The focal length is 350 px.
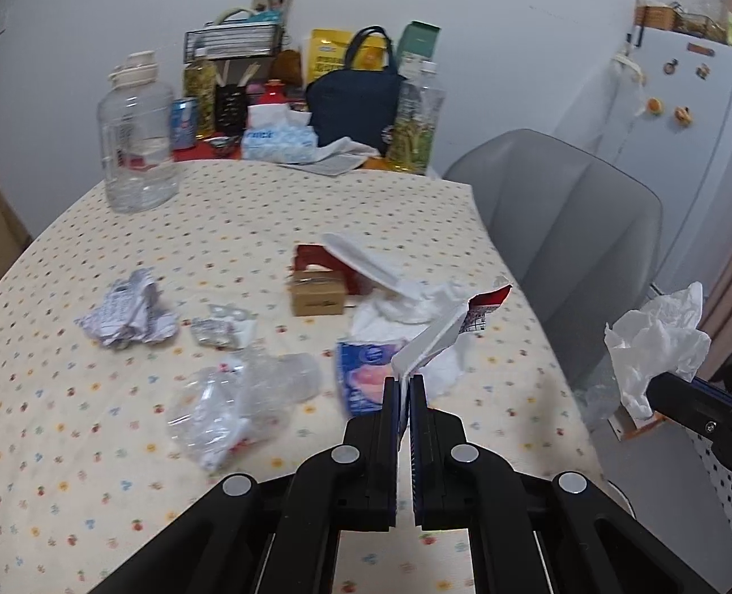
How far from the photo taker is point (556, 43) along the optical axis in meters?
0.784

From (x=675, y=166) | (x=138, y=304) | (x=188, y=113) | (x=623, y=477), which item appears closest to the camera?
(x=138, y=304)

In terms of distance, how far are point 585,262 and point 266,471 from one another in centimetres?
60.3

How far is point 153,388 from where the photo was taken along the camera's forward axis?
0.219 metres

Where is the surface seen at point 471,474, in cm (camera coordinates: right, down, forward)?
(2.3, 4.0, 6.9)

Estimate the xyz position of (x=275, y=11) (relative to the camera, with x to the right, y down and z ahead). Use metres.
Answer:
(-0.257, -0.737, 0.656)

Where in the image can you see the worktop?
(61,446)

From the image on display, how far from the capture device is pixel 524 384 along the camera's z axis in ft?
0.888

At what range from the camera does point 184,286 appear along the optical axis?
0.309 meters

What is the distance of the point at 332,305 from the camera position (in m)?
0.301

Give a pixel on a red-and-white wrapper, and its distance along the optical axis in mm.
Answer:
[446, 327], 120 mm

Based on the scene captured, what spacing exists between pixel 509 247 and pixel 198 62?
32.92 inches

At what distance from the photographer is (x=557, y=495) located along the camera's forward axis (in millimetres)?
58

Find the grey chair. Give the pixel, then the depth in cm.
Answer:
(570, 220), 57.6 cm

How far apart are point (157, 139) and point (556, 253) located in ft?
2.312

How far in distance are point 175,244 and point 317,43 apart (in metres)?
0.650

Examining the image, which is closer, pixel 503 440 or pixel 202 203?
pixel 503 440

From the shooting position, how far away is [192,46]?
2.130ft

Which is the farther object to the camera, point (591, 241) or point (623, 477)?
point (623, 477)

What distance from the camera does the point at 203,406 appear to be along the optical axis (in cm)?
21.4
